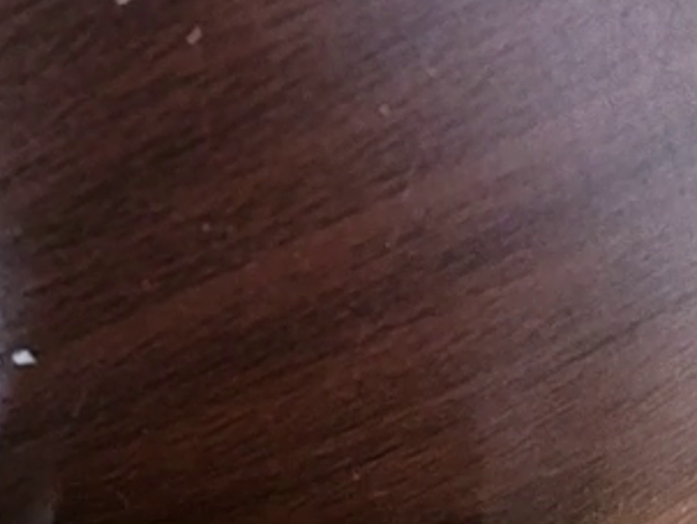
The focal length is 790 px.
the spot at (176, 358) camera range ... 8.1 centimetres
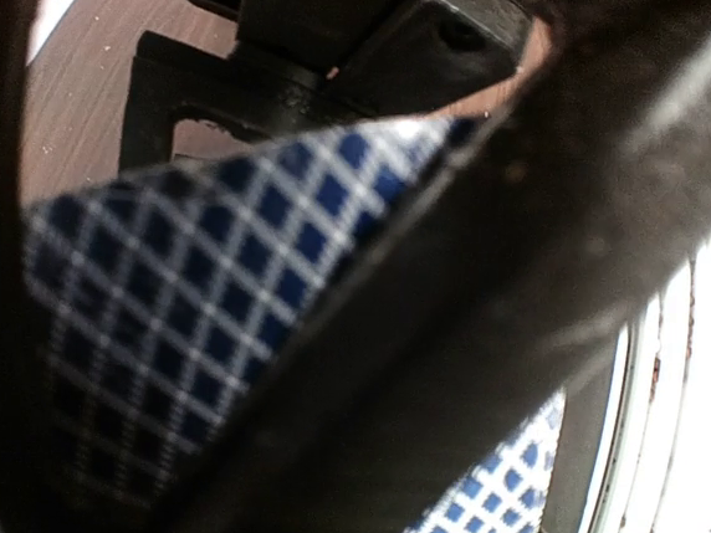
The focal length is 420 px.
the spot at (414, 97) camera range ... 8.1 centimetres
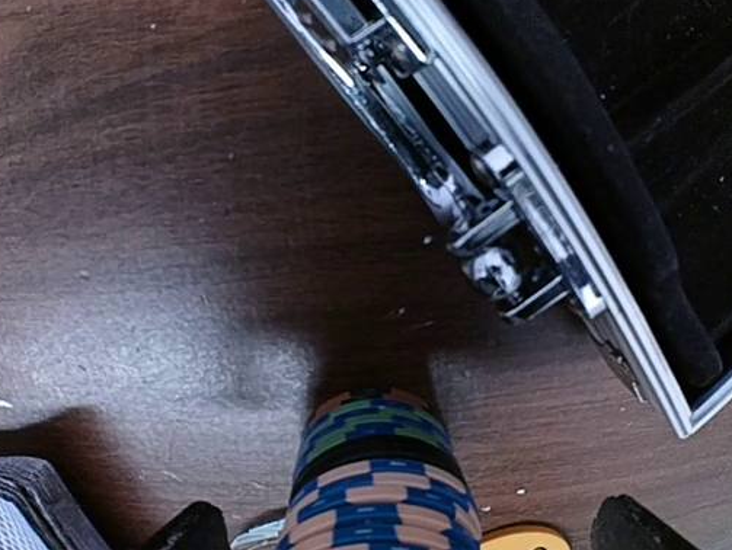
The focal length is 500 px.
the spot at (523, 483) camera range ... 13.5 centimetres
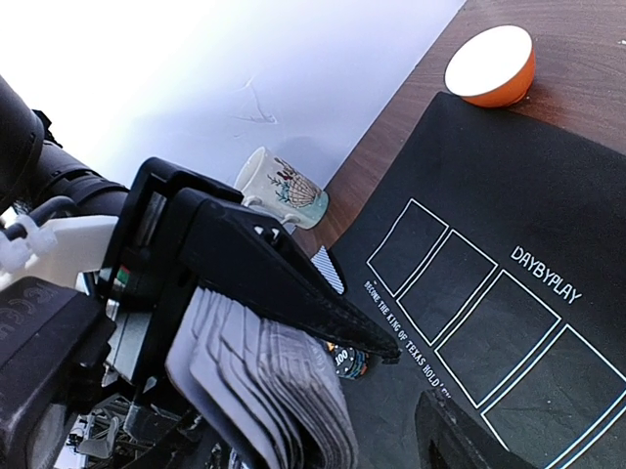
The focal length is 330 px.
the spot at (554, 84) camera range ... 27.6 centimetres
